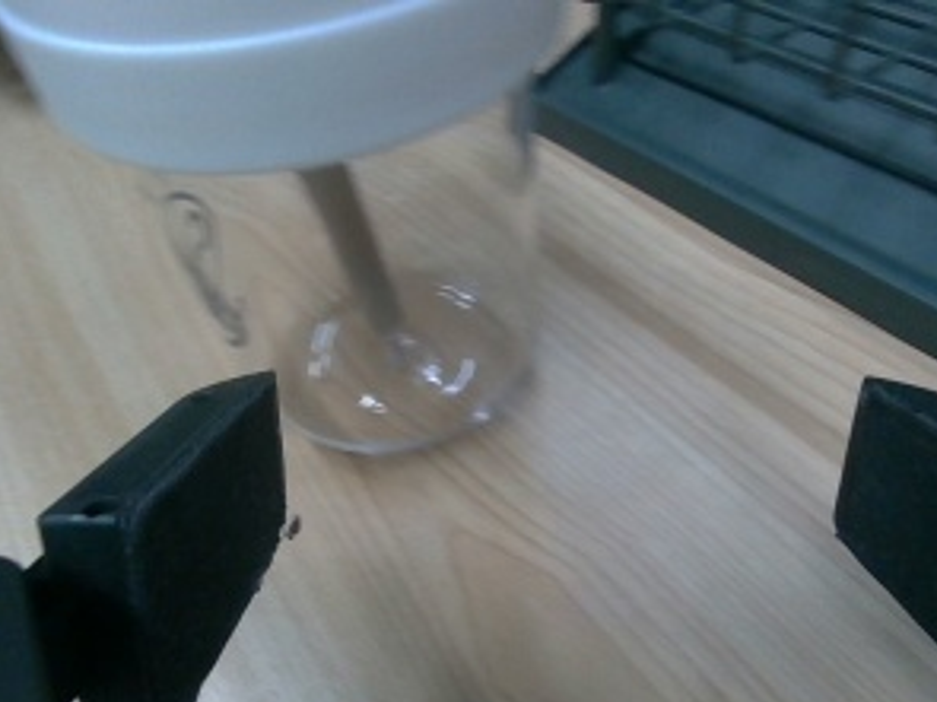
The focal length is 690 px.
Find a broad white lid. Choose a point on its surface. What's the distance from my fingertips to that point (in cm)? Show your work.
Where the fingertips would meet: at (545, 421), depth: about 11.2 cm
Broad white lid: at (198, 87), depth: about 8.1 cm
Ahead = object depth - fingertip depth = 8.1 - 11.2 = -3.1 cm
Right of the fingertips: about -4.3 cm
Down from the fingertips: about -4.1 cm
Total distance = sqrt(ahead^2 + right^2 + down^2) = sqrt((-3.1)^2 + (-4.3)^2 + (-4.1)^2) = 6.7 cm
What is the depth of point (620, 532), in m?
0.15
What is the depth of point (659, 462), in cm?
15.7
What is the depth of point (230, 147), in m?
0.09
